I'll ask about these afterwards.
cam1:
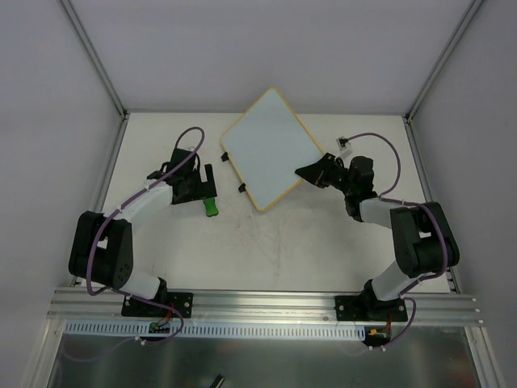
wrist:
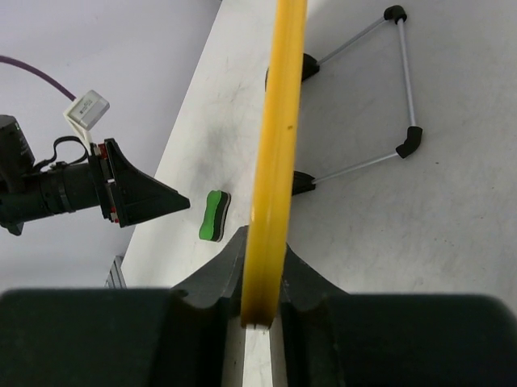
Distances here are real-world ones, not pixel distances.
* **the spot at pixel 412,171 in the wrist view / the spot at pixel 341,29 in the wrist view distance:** 8.1 inches
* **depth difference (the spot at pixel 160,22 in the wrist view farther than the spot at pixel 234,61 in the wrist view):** 5.8 inches
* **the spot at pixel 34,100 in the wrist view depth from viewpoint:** 25.2 inches
